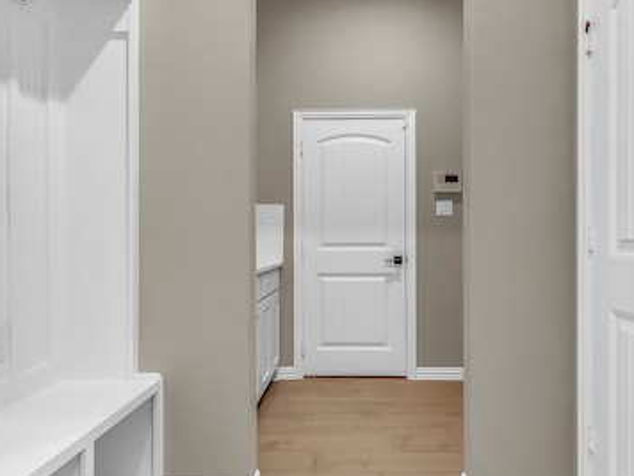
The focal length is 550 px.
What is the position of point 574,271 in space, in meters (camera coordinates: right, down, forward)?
(0.99, 0.13, 2.05)

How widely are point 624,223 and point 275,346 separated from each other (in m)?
2.68

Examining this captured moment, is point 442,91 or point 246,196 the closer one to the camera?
point 246,196

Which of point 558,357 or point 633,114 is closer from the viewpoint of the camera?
point 633,114

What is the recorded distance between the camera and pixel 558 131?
2.05m

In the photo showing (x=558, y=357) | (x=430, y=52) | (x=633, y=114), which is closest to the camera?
(x=633, y=114)

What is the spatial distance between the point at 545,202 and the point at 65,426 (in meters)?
1.80

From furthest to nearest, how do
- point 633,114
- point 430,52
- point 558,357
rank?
1. point 430,52
2. point 558,357
3. point 633,114

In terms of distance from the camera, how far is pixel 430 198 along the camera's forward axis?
13.3 feet

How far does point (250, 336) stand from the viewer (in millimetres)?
2189

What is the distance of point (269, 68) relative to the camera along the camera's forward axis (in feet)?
13.5

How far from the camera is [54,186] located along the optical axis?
207 centimetres

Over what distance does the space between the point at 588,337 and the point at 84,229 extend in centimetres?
193

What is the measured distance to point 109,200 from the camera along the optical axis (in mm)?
2139

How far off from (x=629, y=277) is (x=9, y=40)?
2.11 meters

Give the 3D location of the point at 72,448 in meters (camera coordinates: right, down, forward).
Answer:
(-0.64, 0.55, 1.48)

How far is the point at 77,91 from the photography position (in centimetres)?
215

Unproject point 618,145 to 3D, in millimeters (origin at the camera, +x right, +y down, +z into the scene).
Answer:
(981, -301, 1717)

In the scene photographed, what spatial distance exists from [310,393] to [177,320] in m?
1.75

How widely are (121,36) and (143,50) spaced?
0.29ft

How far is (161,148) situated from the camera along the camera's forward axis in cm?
218

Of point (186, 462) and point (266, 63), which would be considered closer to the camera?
point (186, 462)

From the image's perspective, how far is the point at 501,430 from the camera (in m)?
2.07
